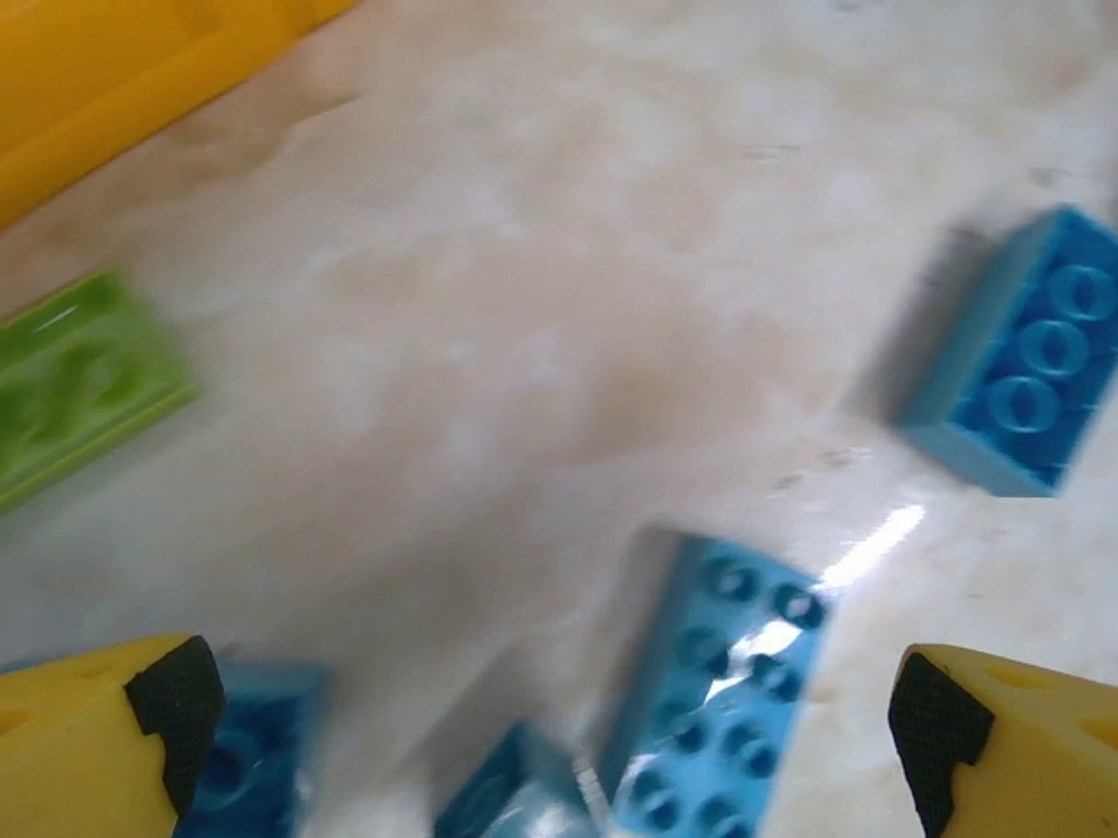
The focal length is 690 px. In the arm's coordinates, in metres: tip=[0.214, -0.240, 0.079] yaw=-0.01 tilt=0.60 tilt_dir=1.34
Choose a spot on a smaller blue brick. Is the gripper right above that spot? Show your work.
Smaller blue brick: at (507, 795)
Spot straight below the gripper: (510, 608)
Offset right in the image ≈ -0.003 m
Offset up in the image ≈ -0.033 m
Image right, in the arm's axes = (cos(yaw), sin(yaw)) = (cos(-0.01), sin(-0.01)) = (1.000, -0.010)
Image up, in the arm's axes = (-sin(yaw), cos(yaw)) = (0.010, 1.000)
Move = offset right * image right + offset up * image up = -0.003 * (1.000, -0.010) + (-0.033) * (0.010, 1.000) = (-0.003, -0.033) m
Target = tip + move = (0.214, -0.240) + (-0.003, -0.033) = (0.211, -0.273) m
Length of the move = sqrt((-0.003)^2 + (-0.033)^2) = 0.033 m
Lined up (within 0.02 m)? 0.033 >= 0.02, so no
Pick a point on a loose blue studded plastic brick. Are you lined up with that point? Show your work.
Loose blue studded plastic brick: at (717, 699)
Spot straight below the gripper: (510, 608)
Offset right in the image ≈ 0.042 m
Offset up in the image ≈ -0.018 m
Image right, in the arm's axes = (cos(yaw), sin(yaw)) = (cos(-0.01), sin(-0.01)) = (1.000, -0.010)
Image up, in the arm's axes = (-sin(yaw), cos(yaw)) = (0.010, 1.000)
Move = offset right * image right + offset up * image up = 0.042 * (1.000, -0.010) + (-0.018) * (0.010, 1.000) = (0.042, -0.018) m
Target = tip + move = (0.214, -0.240) + (0.042, -0.018) = (0.256, -0.258) m
Length of the move = sqrt(0.042^2 + (-0.018)^2) = 0.046 m
Lined up (within 0.02 m)? 0.046 >= 0.02, so no
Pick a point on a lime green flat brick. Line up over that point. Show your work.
Lime green flat brick: at (79, 376)
Spot straight below the gripper: (510, 608)
Offset right in the image ≈ -0.092 m
Offset up in the image ≈ 0.049 m
Image right, in the arm's axes = (cos(yaw), sin(yaw)) = (cos(-0.01), sin(-0.01)) = (1.000, -0.010)
Image up, in the arm's axes = (-sin(yaw), cos(yaw)) = (0.010, 1.000)
Move = offset right * image right + offset up * image up = -0.092 * (1.000, -0.010) + 0.049 * (0.010, 1.000) = (-0.092, 0.050) m
Target = tip + move = (0.214, -0.240) + (-0.092, 0.050) = (0.122, -0.190) m
Length of the move = sqrt((-0.092)^2 + 0.050^2) = 0.105 m
Lined up already (within 0.02 m)? 0.105 >= 0.02, so no
